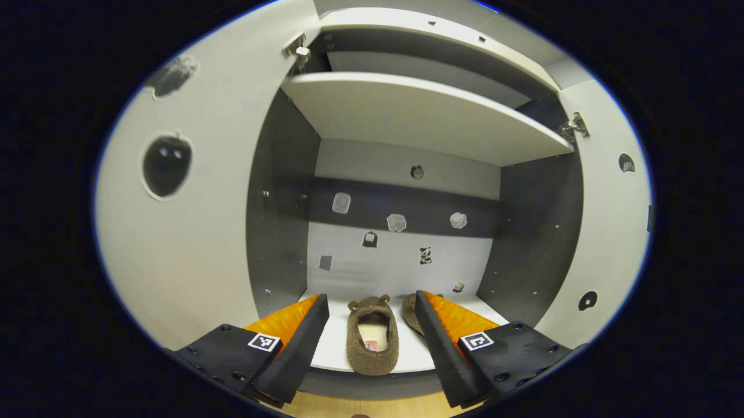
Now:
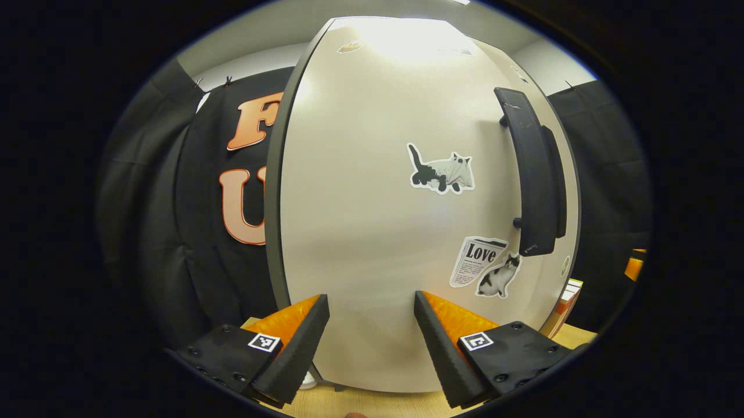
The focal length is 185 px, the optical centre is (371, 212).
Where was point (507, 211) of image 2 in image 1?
hidden
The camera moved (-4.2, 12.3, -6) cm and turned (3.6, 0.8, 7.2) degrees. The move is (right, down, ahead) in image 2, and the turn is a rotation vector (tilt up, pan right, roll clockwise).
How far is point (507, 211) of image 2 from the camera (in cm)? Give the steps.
Match in image 1: hidden, so can't triangulate
Depth ≈ 16.2 cm
